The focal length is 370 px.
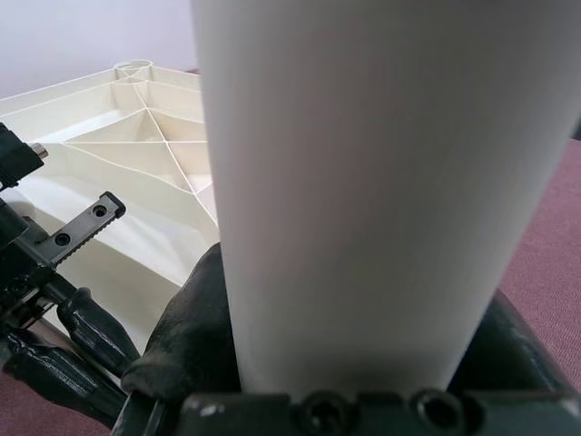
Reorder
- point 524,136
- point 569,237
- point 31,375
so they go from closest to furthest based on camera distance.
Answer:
point 524,136
point 31,375
point 569,237

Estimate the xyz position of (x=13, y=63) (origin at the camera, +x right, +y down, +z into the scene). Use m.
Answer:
(-0.358, -0.193, 0.464)

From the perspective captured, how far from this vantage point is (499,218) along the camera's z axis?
57 mm

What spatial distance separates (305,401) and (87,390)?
0.441 feet

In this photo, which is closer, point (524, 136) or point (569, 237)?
point (524, 136)

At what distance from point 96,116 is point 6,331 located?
336 millimetres

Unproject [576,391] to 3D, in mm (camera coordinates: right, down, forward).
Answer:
(50, 31, 64)

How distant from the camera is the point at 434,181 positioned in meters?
0.052

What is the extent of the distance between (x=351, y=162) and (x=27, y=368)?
167mm

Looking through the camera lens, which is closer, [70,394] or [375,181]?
[375,181]

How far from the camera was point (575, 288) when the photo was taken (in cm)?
24.2

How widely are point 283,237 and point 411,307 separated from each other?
2.6 cm

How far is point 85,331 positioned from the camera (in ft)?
0.507

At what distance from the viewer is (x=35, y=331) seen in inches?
6.36

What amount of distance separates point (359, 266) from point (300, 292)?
0.46 inches

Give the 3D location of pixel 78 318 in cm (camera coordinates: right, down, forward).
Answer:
(-9.2, 4.5, 15.6)

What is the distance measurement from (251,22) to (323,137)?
0.017 m

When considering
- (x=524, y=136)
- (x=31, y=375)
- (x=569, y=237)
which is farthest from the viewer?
(x=569, y=237)

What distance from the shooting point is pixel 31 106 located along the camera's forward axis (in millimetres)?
407

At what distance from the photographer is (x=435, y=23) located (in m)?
0.043

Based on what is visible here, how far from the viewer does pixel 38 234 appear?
0.541 feet

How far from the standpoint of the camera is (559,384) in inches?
2.54

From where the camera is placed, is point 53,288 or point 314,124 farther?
point 53,288
